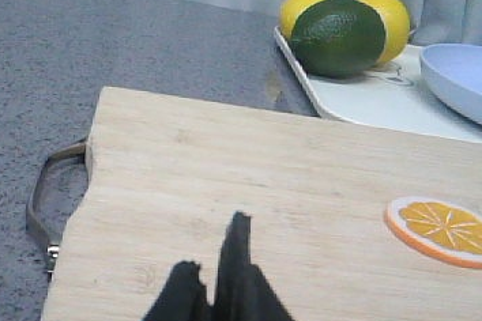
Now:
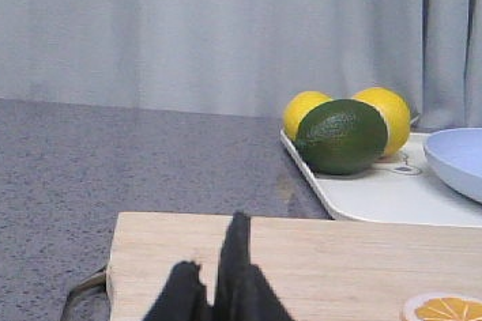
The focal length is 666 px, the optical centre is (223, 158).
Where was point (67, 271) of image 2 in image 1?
[45, 139]
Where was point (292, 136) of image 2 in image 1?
[286, 33]
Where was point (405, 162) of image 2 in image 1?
[397, 73]
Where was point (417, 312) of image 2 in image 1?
[400, 212]
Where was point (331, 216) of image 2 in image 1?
[320, 115]
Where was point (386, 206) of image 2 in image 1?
[375, 112]
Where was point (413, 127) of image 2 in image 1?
[409, 39]
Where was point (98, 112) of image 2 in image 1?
out of view
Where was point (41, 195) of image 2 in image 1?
[21, 62]
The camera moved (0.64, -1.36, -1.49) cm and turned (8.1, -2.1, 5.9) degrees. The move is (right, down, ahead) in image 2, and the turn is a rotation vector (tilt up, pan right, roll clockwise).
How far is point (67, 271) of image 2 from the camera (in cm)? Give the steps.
Match in image 1: (45, 139)
Lens distortion: small
Corrected for the turn = (45, 139) rotated by (-8.1, 2.1, -5.9) degrees = (73, 250)
Disparity in y = 250 - 271 = -21 px
Pixels from centre = 250 - 158 = 92 px
Depth = (focal length × move down - pixels from centre × move ahead) / disparity = (666 × (-1.36) - 92 × (-1.49)) / (-21) = (-905.76 - (-137.08)) / (-21) = -768.68 / (-21) = 36.6 cm
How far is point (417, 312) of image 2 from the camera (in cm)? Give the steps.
Match in image 1: (400, 212)
Lens distortion: small
Corrected for the turn = (400, 212) rotated by (-8.1, 2.1, -5.9) degrees = (440, 289)
Disparity in x = 440 - 417 = 23 px
Pixels from centre = 440 - 223 = 217 px
Depth = (focal length × move right - pixels from centre × move ahead) / disparity = (666 × 0.64 - 217 × (-1.49)) / 23 = (426.24 - (-323.33)) / 23 = 749.57 / 23 = 32.6 cm
